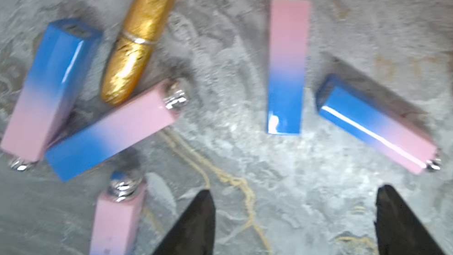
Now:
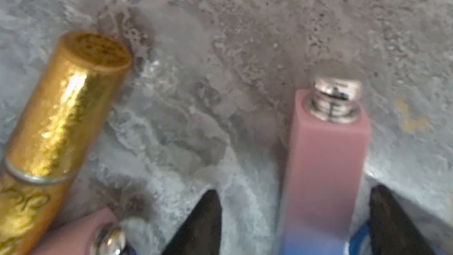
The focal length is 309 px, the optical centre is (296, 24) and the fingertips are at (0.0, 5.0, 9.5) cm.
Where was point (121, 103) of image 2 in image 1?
[175, 11]
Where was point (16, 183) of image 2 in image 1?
[128, 43]
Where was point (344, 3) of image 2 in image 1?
out of view
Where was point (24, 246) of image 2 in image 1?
[128, 87]
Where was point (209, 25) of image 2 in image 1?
out of view
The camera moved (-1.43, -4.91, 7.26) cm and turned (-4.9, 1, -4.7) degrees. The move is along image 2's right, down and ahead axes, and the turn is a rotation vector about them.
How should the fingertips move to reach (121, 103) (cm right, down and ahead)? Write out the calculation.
Same point in image 1: (175, 11)
Lens distortion: small
With the camera's turn undone = (175, 11) rotated by (4.9, -1, 4.7) degrees = (170, -26)
Shift in y = -26 - 103 = -129 px
Pixels from centre = -26 - 24 = -50 px
Depth = (focal length * move down - pixels from centre * move ahead) / shift = (309 * (-4.91) - (-50) * 7.26) / (-129) = (-1517.19 - (-363)) / (-129) = -1154.19 / (-129) = 8.9 cm
Right of the camera ~ -5.0 cm
Down from the camera ~ 2.1 cm
From the fingertips = (right, down, depth) - fingertips = (-5.0, 2.1, 8.9) - (0.0, 5.0, 9.5) = (-5.0, -2.9, -0.6) cm
If I closed now, would that point be between the fingertips? no
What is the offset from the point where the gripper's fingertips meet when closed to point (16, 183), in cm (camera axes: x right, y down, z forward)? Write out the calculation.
Same point in image 1: (128, 43)
Lens distortion: small
With the camera's turn undone = (128, 43) rotated by (4.9, -1, 4.7) degrees = (121, 2)
Shift in y = 2 - 183 = -181 px
Pixels from centre = 2 - 24 = -22 px
Depth = (focal length * move down - pixels from centre * move ahead) / shift = (309 * (-4.91) - (-22) * 7.26) / (-181) = (-1517.19 - (-159.72)) / (-181) = -1357.47 / (-181) = 7.5 cm
Right of the camera ~ -6.8 cm
Down from the camera ~ 3.6 cm
From the fingertips = (right, down, depth) - fingertips = (-6.8, 3.6, 7.5) - (0.0, 5.0, 9.5) = (-6.8, -1.4, -2.0) cm
If I closed now, would that point be between the fingertips? no
